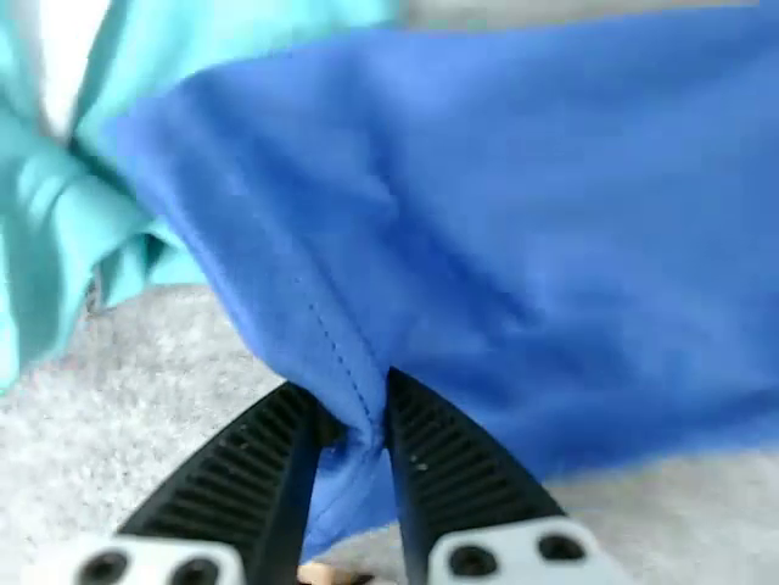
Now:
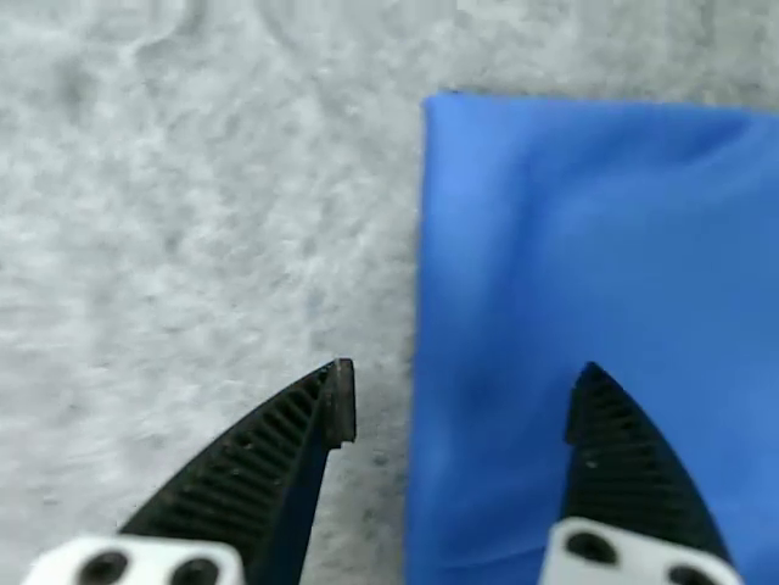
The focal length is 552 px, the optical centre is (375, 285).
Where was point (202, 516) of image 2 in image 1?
on the gripper
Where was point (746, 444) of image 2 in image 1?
out of view
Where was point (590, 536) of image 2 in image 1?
on the gripper
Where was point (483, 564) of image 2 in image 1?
out of view
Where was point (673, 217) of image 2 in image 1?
out of view
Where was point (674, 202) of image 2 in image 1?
out of view
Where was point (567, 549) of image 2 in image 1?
on the gripper
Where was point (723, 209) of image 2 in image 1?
out of view
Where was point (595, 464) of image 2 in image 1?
on the gripper
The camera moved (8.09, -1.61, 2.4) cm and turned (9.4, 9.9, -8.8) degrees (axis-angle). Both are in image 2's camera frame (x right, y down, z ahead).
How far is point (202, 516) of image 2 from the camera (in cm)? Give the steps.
In image 1: it moves with the camera, so can't triangulate
Estimated depth ≈ 8.4 cm
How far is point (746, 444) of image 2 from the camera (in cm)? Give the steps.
In image 1: out of view, so can't triangulate
Estimated depth ≈ 15.7 cm
